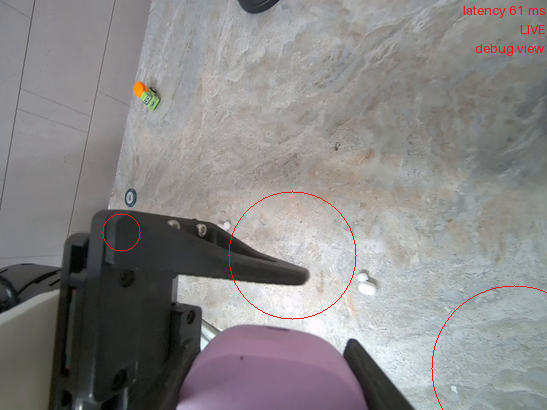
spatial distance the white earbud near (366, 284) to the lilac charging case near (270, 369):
253 millimeters
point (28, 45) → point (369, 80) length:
635 millimeters
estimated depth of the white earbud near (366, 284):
285 millimeters
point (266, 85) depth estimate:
396 millimeters
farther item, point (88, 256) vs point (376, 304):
Point (376, 304)
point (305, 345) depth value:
73 millimeters
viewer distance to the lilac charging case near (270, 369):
66 millimeters
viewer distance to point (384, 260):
290 millimeters
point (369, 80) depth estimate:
322 millimeters
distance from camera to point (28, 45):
458 millimeters
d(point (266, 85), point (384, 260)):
311 millimeters
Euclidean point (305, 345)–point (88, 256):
88 millimeters
